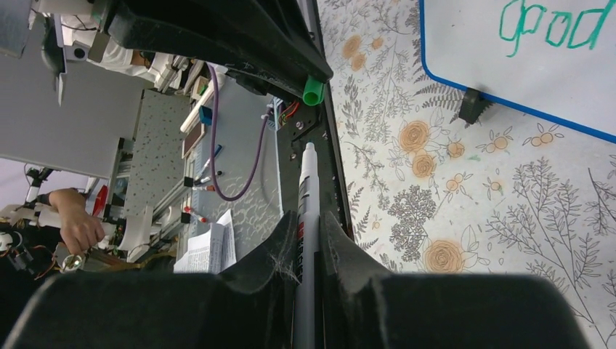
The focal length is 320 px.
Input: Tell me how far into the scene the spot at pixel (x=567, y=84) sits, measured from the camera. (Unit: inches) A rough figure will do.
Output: Close to 9 in.
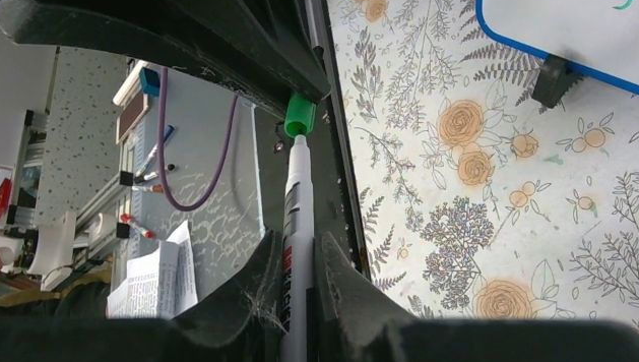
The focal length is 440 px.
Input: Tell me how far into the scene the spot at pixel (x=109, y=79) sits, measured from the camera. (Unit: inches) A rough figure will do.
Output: Close to 95 in.
